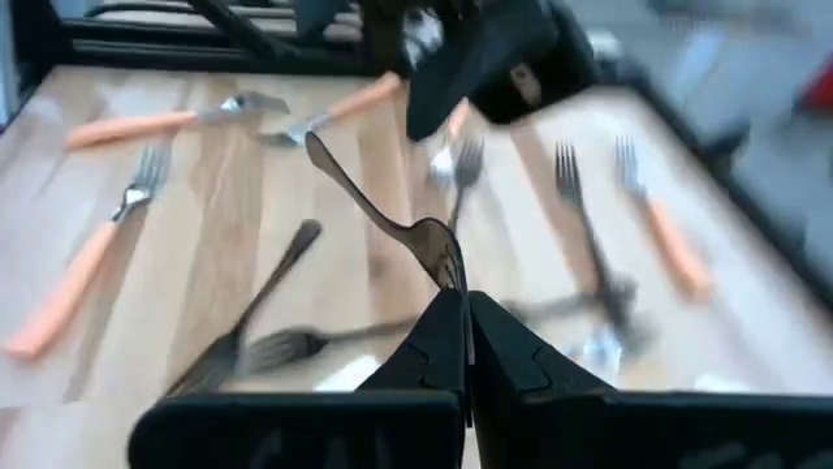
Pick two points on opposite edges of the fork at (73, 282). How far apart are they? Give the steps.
Real span ~ 20.3 cm
Opposite edges: (20, 357), (166, 152)
Span in pixels = sqrt((166 - 20)**2 + (357 - 152)**2) = 252 px
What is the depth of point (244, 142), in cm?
42.0
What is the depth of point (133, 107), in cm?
43.3
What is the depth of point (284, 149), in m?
0.423
